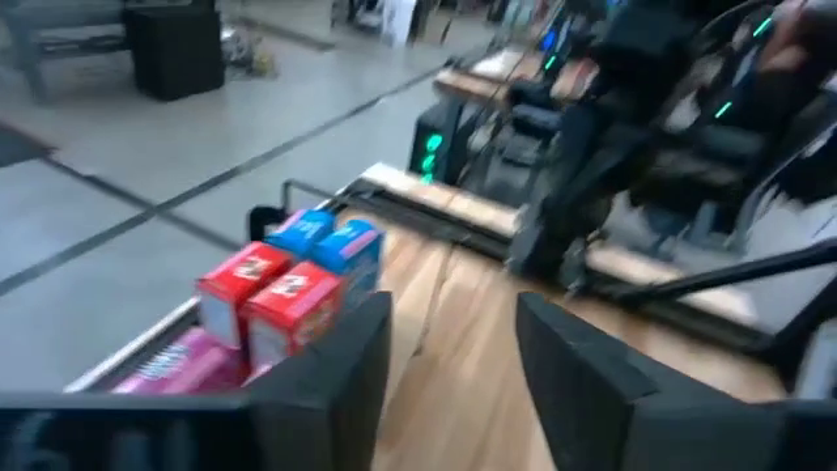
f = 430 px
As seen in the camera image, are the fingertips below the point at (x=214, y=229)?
Yes.
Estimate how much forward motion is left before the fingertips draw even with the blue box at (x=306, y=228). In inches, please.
The blue box at (x=306, y=228): 12.2 inches.
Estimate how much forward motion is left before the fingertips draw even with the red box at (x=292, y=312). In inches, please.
The red box at (x=292, y=312): 8.1 inches.
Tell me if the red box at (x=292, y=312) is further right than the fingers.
No.
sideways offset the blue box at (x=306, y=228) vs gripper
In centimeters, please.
12.7 centimeters left, approximately.
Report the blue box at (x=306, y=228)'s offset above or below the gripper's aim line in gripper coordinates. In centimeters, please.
You'd move 8.0 centimeters down.
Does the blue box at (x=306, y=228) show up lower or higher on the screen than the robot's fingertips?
The blue box at (x=306, y=228) is higher in the frame.
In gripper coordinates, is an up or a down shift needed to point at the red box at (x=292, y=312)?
The gripper should go down.
